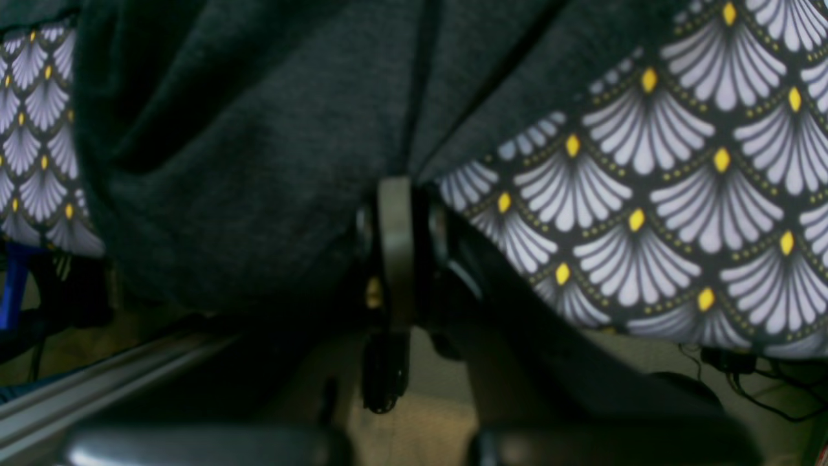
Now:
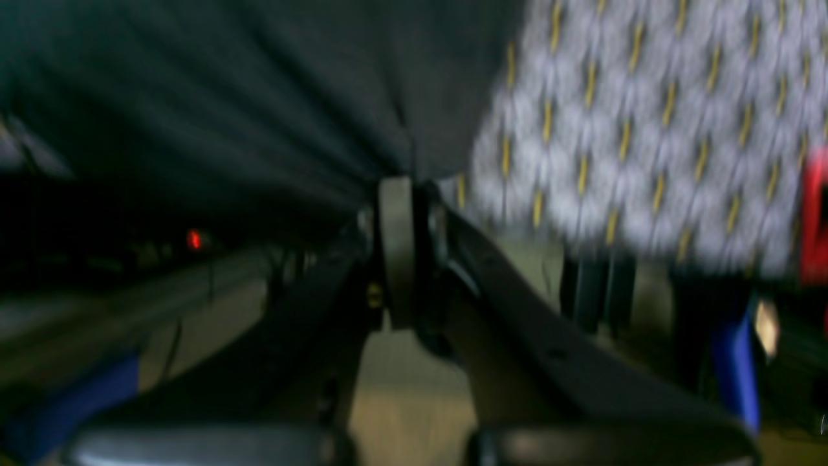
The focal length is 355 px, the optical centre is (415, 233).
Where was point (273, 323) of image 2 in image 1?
on the gripper
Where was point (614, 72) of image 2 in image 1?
out of view
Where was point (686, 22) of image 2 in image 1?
out of view
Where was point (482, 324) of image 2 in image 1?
on the gripper
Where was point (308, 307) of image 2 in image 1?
on the gripper
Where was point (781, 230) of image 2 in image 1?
out of view
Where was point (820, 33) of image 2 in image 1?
out of view
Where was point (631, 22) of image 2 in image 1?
out of view
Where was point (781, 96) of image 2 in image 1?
out of view
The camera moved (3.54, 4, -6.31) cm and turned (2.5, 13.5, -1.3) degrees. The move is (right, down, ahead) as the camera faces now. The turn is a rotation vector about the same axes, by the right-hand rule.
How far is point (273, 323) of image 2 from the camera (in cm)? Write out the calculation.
Match in image 1: it moves with the camera, so can't triangulate
Depth ≈ 6.4 cm
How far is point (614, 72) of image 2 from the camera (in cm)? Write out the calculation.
Match in image 1: out of view, so can't triangulate
Depth ≈ 17.3 cm
